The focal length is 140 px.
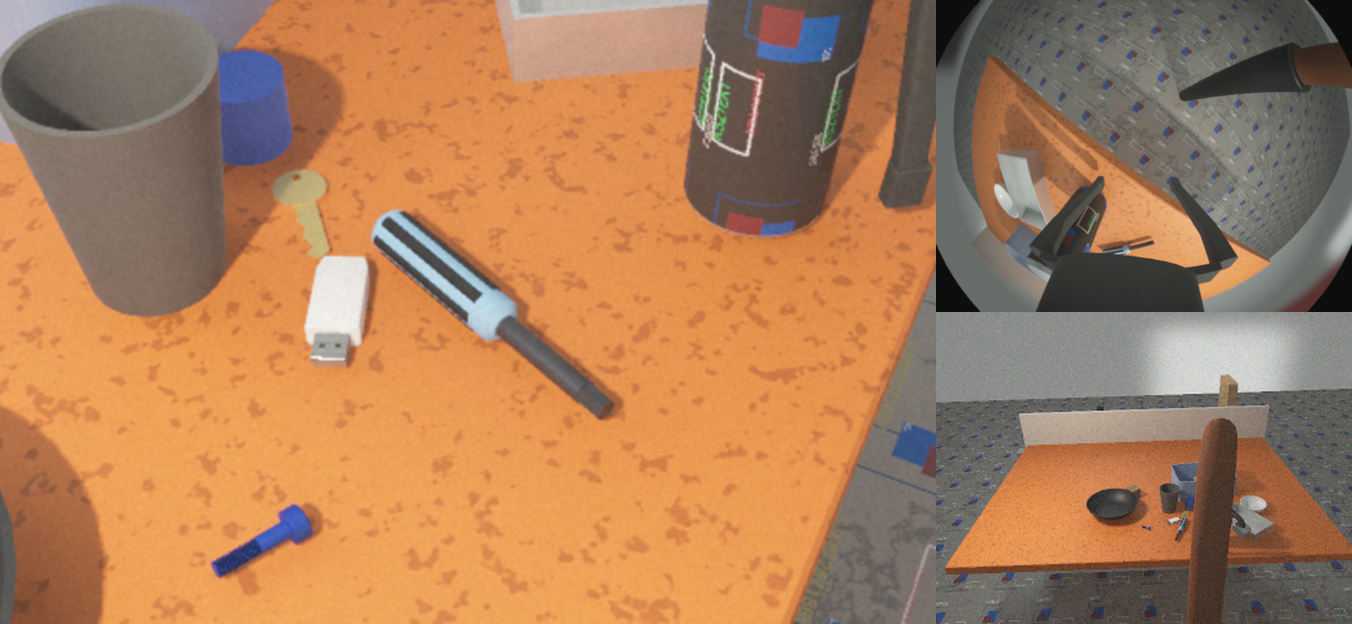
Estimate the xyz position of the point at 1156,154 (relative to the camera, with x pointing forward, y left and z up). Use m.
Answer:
(1.101, -0.095, 0.008)

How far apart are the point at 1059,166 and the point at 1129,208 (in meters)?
0.121

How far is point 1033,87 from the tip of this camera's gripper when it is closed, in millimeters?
1466

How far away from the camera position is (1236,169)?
1.112m

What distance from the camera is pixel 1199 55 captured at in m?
0.822

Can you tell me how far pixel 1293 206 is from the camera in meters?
1.290

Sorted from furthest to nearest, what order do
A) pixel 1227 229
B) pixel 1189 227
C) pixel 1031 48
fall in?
pixel 1227 229 > pixel 1031 48 > pixel 1189 227

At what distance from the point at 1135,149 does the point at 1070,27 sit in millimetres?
1278

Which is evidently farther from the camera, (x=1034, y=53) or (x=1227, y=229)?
(x=1227, y=229)

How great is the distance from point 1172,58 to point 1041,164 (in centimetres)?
106.2

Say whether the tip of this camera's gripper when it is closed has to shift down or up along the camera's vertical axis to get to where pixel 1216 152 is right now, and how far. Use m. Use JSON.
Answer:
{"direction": "up", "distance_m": 0.061}

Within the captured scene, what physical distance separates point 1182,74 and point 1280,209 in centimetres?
232.0

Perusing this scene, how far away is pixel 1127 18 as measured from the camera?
73.2 centimetres

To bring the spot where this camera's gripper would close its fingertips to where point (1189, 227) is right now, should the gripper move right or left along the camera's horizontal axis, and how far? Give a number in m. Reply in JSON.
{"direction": "right", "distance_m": 0.086}

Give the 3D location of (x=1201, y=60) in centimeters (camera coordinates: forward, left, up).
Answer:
(83.6, -43.8, 72.6)

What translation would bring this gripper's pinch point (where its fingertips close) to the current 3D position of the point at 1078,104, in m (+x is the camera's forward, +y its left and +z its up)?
(0.823, 0.514, 0.444)

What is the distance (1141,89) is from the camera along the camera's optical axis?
3.087ft

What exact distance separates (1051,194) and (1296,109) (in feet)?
6.862

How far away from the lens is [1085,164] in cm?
17.6

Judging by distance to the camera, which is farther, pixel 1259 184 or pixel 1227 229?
pixel 1227 229

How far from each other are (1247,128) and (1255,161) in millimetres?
360

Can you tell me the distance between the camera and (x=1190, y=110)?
0.974m

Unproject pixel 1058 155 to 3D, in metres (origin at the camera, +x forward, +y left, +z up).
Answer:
(0.175, 0.122, 0.000)

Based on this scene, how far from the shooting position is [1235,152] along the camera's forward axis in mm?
1060

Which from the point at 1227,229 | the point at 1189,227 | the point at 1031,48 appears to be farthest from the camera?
the point at 1227,229

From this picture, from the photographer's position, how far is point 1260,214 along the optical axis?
4.304ft
